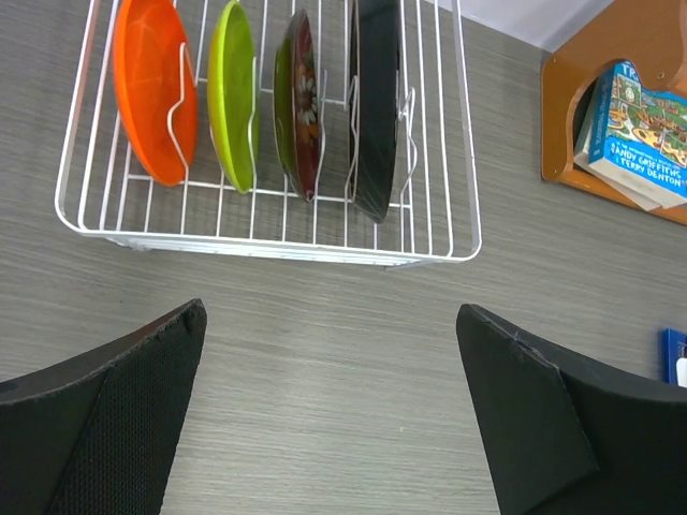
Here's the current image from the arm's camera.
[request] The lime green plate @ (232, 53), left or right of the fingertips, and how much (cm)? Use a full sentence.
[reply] Taken left-right from the claw, the lime green plate @ (232, 53) is located 7.5 cm to the left.
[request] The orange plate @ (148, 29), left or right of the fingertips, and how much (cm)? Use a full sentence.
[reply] Taken left-right from the claw, the orange plate @ (148, 29) is located 13.7 cm to the left.
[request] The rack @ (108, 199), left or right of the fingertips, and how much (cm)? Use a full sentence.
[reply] Taken left-right from the claw, the rack @ (108, 199) is located 20.6 cm to the left.
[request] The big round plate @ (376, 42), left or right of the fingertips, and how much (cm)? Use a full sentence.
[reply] Taken left-right from the claw, the big round plate @ (376, 42) is located 2.4 cm to the right.
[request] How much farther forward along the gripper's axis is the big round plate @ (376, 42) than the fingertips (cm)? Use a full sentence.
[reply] Measured along the approach axis, the fingertips are short of the big round plate @ (376, 42) by 18.4 cm.
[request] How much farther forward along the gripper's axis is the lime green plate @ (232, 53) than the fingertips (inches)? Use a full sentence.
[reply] Depth-wise, along the approach, the lime green plate @ (232, 53) lies in front of the fingers by 8.9 in.
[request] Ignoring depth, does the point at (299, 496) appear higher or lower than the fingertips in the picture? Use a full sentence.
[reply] In the picture, the point at (299, 496) appears lower than the fingertips.
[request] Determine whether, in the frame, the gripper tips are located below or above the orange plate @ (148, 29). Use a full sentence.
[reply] In the frame, the gripper tips are below the orange plate @ (148, 29).
